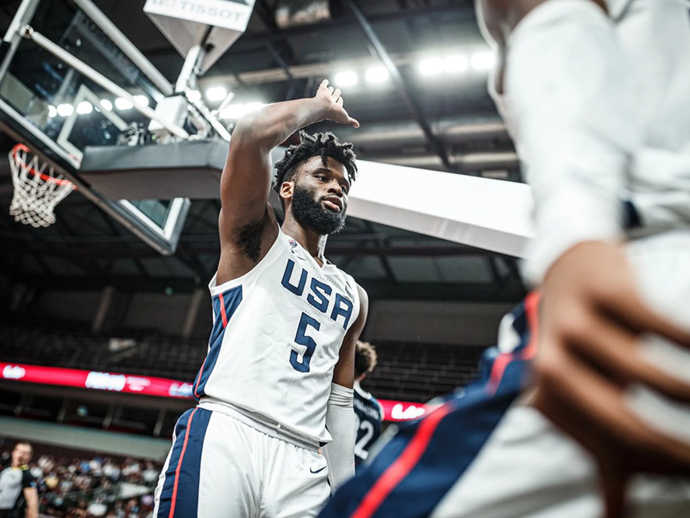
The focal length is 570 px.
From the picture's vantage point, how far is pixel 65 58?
4133mm

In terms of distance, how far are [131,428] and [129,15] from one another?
10.6 m

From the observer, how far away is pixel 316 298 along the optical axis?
82.7 inches

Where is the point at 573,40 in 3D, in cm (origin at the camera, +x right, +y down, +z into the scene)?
(28, -27, 69)

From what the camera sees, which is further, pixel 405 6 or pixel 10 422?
pixel 10 422

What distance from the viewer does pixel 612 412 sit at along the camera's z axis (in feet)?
1.37

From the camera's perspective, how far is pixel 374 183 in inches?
114

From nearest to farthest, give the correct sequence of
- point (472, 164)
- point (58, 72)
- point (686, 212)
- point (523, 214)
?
point (686, 212) < point (523, 214) < point (58, 72) < point (472, 164)

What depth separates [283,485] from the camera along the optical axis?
168cm

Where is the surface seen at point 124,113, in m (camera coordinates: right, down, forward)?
(-2.37, -1.57, 6.10)

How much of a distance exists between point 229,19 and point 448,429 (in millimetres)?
3853

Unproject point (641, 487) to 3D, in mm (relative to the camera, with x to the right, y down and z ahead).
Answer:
(283, 218, 546)

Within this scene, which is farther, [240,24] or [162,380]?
[162,380]

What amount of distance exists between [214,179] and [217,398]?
2.06m

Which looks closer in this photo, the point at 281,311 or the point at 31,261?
the point at 281,311

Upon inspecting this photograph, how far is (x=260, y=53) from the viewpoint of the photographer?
10267mm

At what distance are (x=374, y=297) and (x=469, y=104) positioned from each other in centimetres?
770

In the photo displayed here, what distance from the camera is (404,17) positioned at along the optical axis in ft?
27.4

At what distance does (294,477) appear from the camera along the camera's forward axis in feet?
5.63

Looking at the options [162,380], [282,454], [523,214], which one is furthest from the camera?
[162,380]

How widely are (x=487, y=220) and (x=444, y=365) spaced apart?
11.2 metres

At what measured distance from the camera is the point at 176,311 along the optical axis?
19.1 m

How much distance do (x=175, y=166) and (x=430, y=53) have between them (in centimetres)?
628
